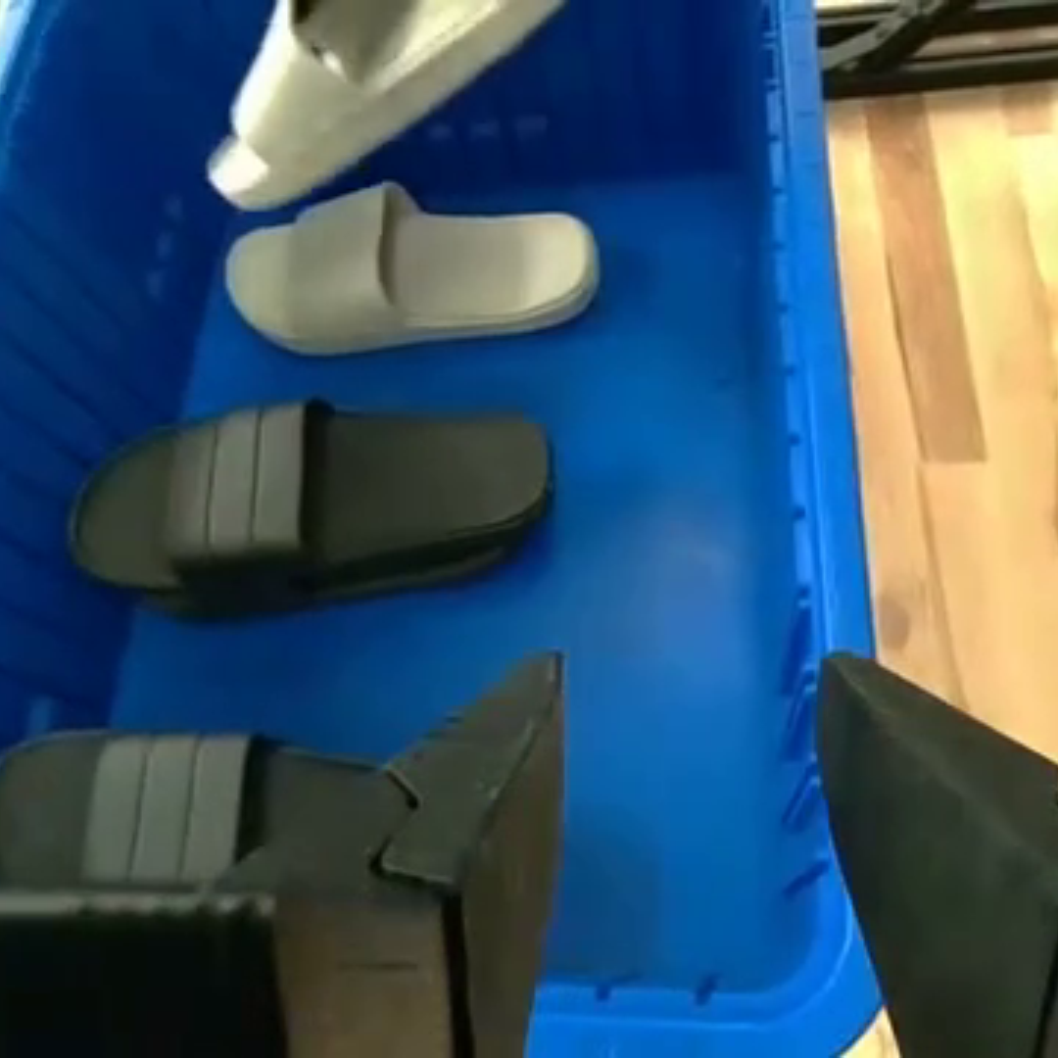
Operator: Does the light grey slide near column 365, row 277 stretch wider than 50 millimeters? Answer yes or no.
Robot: yes
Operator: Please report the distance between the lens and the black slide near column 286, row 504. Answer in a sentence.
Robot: Seen from the camera, the black slide near column 286, row 504 lies at a depth of 482 millimeters.
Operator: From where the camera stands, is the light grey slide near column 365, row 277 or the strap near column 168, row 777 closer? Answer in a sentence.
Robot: Between the light grey slide near column 365, row 277 and the strap near column 168, row 777, the lens is nearest to the strap.
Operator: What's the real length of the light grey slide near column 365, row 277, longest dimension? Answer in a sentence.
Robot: End to end, the light grey slide near column 365, row 277 spans about 254 millimeters.
